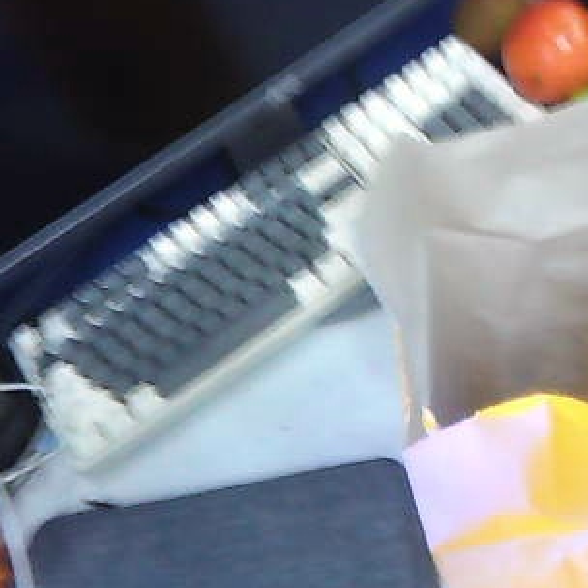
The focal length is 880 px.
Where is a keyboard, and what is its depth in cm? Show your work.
Position in the image: (244, 271)
Opposite edges: (45, 409), (511, 90)
Size in the image = sqrt((511 - 45)**2 + (409 - 90)**2) = 565 px
Physical size ~ 43.2 cm
Distance = focal length * physical size / size in the image = 880 * 43.2 / 565 = 67.3 cm
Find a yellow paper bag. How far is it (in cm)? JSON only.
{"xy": [563, 505], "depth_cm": 30.2}
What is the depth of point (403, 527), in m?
0.530
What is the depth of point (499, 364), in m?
0.480
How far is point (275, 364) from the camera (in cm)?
66.1
